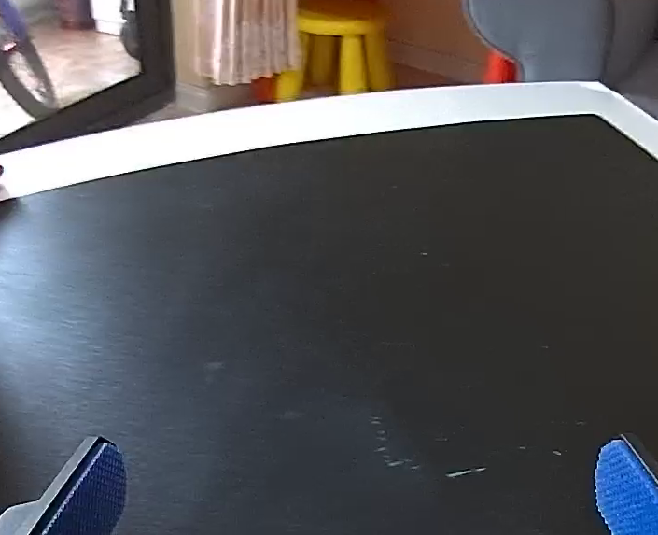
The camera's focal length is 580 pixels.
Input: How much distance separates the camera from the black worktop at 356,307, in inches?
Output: Roughly 13.7 in.
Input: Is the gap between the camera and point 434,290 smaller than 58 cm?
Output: Yes.
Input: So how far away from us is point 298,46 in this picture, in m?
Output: Roughly 1.440 m.
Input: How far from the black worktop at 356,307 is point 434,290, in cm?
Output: Roughly 5.3 cm.
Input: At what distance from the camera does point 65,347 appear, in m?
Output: Roughly 0.319 m.
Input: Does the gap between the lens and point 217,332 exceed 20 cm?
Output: Yes.
